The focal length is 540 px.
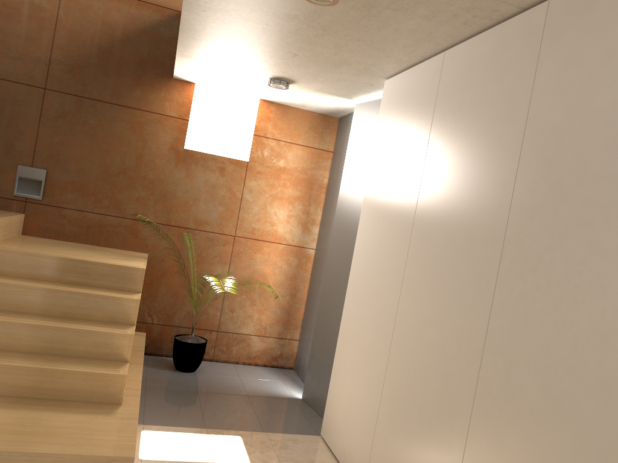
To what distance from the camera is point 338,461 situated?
3352 millimetres

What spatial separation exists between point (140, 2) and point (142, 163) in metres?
1.40

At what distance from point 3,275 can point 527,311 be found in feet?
10.9

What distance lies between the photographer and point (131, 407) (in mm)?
3159

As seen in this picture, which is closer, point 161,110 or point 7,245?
point 7,245

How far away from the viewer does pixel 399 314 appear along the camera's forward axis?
9.45ft

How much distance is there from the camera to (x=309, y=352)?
16.1 ft

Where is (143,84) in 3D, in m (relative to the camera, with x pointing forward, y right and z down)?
(4.74, -1.46, -1.30)

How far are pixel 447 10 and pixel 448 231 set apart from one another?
1.01 m

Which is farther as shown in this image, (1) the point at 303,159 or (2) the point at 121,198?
(1) the point at 303,159

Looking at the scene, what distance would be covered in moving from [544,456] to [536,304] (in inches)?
19.6

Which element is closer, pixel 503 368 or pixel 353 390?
pixel 503 368

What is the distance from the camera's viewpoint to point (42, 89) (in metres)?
4.52

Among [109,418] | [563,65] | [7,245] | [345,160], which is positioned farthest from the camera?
[345,160]

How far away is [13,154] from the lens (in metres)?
4.50

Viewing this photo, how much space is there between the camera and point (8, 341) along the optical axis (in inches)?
127

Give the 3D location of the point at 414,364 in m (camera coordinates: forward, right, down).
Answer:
(2.64, 0.52, 0.66)

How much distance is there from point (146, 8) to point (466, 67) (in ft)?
10.6

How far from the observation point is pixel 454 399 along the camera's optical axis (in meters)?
2.27

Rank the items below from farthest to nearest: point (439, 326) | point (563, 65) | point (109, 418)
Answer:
point (109, 418) → point (439, 326) → point (563, 65)

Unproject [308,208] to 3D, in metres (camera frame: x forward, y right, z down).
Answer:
(5.23, -0.01, -0.23)

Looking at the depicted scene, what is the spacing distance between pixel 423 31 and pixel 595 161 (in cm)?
128

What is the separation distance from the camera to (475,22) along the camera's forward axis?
248 centimetres
